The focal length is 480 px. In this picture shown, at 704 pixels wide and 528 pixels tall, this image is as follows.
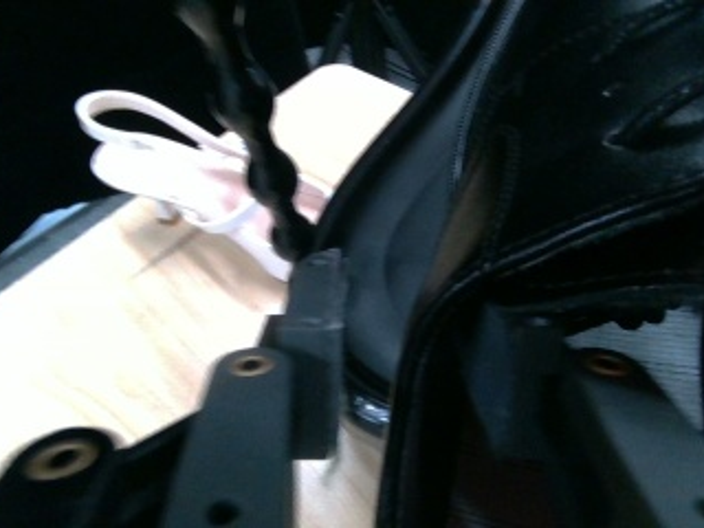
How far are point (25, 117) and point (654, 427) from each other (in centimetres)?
114.3

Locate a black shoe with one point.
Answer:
(656, 166)

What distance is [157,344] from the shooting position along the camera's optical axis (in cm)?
31.7

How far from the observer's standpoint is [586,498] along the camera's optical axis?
5.8 cm

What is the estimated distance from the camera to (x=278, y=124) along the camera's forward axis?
436 mm

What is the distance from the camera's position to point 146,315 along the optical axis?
331mm

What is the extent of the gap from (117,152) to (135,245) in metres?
0.075

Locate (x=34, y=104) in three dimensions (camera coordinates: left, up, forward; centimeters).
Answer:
(61.4, 30.9, 93.0)

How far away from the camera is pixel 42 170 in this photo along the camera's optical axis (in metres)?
1.015

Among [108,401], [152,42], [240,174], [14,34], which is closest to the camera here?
[108,401]

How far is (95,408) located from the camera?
29.6 cm

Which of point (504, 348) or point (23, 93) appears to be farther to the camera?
point (23, 93)

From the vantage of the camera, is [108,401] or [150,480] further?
[108,401]

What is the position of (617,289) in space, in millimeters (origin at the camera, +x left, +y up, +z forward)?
(-33, -3, 58)

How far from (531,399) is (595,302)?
21 millimetres

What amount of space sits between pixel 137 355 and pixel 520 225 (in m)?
0.302

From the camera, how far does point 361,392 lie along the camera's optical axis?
168 mm

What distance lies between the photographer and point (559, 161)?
73 millimetres
